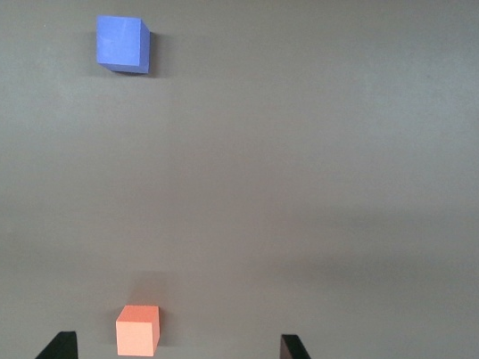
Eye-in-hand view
Lateral offset direction of the orange block seen at 137,321 relative to the TCP: left or right?
Answer:
left
How should I move, left or right, to get my gripper in line with the blue block seen at 124,36?
Answer:
left
Estimate the camera's range to the blue block seen at 124,36. Give it in centimetres. No need to be exact. Just the number.
Answer:
46
The orange block seen at 137,321 — how far ahead of the fingertips along the approach axis in centimetres? No need to be exact. Just the number.
Answer:
39
